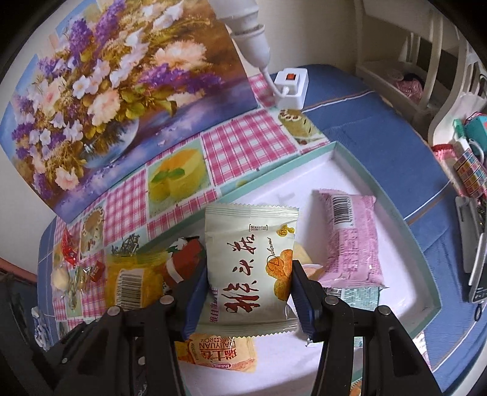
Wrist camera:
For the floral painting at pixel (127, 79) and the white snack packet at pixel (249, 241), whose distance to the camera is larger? My answer is the floral painting.
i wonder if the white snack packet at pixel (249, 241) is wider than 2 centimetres Yes.
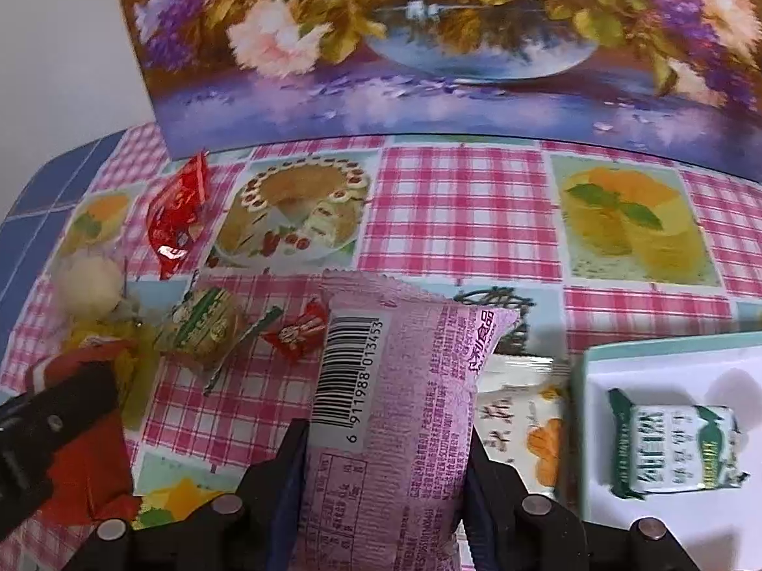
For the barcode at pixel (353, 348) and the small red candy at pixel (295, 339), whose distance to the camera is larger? My answer is the small red candy.
